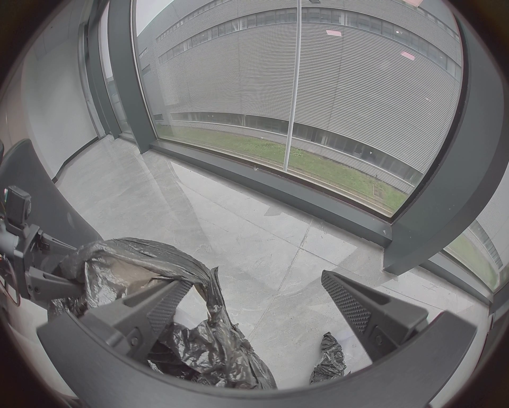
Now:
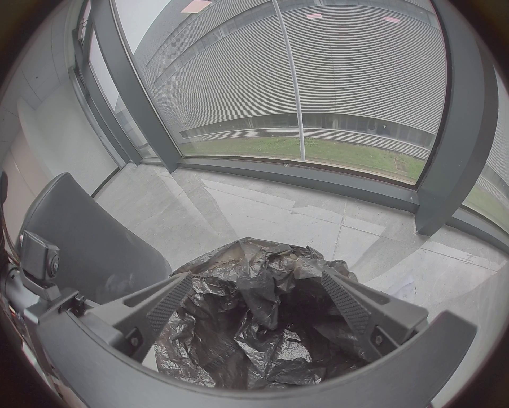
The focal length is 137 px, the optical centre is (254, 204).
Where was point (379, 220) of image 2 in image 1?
[344, 249]
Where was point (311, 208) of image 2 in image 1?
[271, 223]
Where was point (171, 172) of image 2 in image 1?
[142, 153]
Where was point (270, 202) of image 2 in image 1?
[229, 206]
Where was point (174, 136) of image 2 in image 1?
[154, 117]
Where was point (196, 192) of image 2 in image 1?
[158, 180]
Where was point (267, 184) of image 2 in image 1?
[231, 186]
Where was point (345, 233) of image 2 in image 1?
[302, 258]
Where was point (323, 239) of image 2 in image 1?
[276, 260]
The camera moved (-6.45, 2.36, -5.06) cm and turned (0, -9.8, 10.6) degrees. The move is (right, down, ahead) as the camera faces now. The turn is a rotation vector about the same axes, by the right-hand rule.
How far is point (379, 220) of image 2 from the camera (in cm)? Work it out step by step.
Same point in image 1: (344, 249)
Lens distortion: too large to triangulate
Depth ≈ 33.6 cm
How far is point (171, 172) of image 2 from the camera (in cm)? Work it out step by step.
Same point in image 1: (142, 153)
Lens distortion: too large to triangulate
Depth ≈ 98.4 cm
